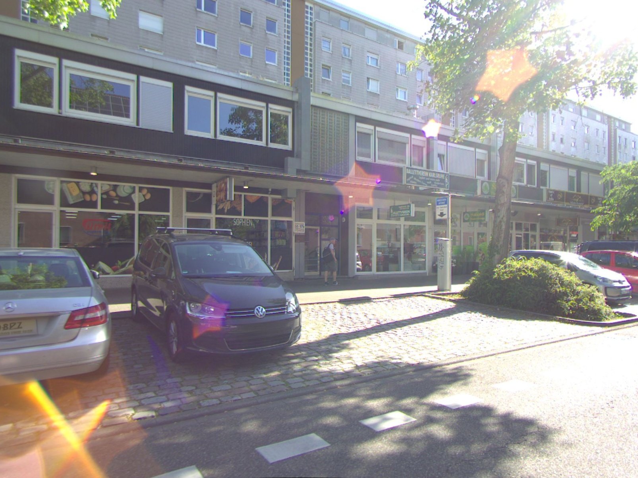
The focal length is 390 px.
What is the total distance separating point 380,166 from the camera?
17.7 m

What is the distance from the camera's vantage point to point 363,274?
1665cm

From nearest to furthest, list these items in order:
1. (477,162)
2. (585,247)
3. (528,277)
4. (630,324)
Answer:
(630,324)
(528,277)
(585,247)
(477,162)

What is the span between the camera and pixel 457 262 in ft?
65.7

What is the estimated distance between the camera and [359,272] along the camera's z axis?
54.5 feet

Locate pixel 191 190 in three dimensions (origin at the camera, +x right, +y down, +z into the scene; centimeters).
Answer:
(-430, -156, 1302)

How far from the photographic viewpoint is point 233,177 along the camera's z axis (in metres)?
13.2

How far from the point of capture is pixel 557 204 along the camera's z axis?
71.4ft

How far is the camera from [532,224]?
24551 mm

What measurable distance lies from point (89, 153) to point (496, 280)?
1094 centimetres

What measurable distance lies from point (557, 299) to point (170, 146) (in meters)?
11.8

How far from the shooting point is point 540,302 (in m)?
9.77

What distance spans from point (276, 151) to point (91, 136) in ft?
20.4

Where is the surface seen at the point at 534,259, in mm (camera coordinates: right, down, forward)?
(5836, 522, 10917)

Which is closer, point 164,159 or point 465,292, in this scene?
point 164,159

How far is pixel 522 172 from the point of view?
78.5ft

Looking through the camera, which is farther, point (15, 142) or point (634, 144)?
point (634, 144)

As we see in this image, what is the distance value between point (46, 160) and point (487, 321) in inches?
466

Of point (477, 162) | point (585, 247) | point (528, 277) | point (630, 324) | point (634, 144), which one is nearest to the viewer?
point (630, 324)

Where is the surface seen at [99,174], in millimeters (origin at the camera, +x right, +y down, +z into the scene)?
(-6584, -1867, 11494)

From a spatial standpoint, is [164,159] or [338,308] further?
[164,159]

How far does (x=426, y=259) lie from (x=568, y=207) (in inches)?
381

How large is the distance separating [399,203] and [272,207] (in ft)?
18.3
